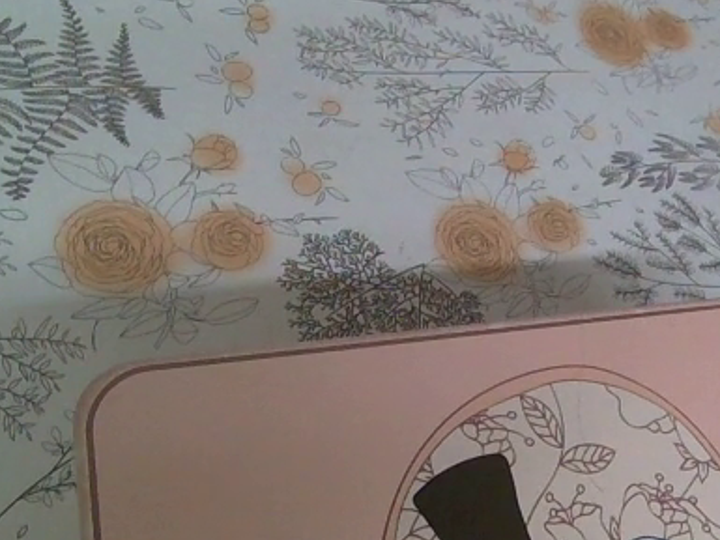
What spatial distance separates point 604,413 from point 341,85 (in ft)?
0.672

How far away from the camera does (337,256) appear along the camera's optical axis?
30.1cm

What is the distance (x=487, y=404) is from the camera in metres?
0.193

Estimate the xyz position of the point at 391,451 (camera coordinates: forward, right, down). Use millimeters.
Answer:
(181, 8, 46)

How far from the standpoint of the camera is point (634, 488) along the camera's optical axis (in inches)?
7.52

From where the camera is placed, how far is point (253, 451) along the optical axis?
0.569 ft

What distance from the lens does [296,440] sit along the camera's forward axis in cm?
17.7

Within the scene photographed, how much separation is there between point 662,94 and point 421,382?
285 mm

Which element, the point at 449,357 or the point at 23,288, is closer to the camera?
the point at 449,357

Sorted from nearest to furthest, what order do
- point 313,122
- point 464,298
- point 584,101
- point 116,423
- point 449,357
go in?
point 116,423, point 449,357, point 464,298, point 313,122, point 584,101

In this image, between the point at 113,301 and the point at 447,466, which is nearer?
the point at 447,466

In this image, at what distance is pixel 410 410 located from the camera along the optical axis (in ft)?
0.613

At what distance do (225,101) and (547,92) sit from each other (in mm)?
162

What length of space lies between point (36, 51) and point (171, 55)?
0.051 metres

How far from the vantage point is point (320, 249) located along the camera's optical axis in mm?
301

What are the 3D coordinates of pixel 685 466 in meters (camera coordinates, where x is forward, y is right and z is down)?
(0.198, 0.094, 0.057)

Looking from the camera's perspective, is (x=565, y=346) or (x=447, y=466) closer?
(x=447, y=466)

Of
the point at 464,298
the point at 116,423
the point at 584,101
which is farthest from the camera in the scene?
the point at 584,101

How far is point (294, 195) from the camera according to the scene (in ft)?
1.016

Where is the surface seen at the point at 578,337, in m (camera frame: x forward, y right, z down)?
(0.209, 0.065, 0.020)

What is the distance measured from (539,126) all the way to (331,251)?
133mm

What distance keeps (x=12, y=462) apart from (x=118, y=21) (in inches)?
7.42

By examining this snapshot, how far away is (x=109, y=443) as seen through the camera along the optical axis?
0.550 ft
